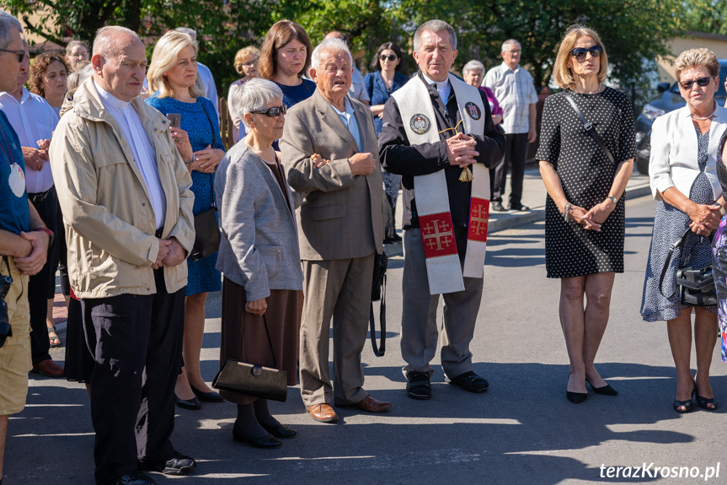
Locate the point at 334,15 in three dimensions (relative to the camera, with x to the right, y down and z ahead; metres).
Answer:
(-0.53, -4.22, 15.62)

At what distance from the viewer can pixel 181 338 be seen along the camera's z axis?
406 cm

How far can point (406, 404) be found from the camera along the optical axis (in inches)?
197

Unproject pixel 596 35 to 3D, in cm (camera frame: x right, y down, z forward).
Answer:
(139, -123, 502)

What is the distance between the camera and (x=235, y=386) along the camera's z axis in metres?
4.13

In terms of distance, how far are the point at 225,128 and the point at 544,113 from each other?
17.9 feet

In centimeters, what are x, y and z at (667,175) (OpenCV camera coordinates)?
(181, -40, 498)

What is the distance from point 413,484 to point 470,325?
5.27 feet

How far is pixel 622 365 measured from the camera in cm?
567

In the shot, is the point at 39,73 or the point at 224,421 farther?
the point at 39,73

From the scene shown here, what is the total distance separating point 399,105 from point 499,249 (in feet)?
16.3

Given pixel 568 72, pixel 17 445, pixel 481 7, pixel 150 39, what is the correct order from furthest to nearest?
pixel 481 7, pixel 150 39, pixel 568 72, pixel 17 445

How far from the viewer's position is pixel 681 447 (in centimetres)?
429

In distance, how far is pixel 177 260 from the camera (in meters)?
3.81

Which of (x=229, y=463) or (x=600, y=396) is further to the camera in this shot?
(x=600, y=396)

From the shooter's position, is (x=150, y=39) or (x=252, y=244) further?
(x=150, y=39)

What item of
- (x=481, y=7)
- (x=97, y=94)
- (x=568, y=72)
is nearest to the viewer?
(x=97, y=94)

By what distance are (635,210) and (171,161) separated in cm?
1023

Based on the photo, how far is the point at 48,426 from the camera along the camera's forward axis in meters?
4.63

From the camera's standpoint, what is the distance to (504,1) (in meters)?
19.4

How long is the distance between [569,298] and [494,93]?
6.94 m

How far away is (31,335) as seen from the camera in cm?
538

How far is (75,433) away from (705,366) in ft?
11.8
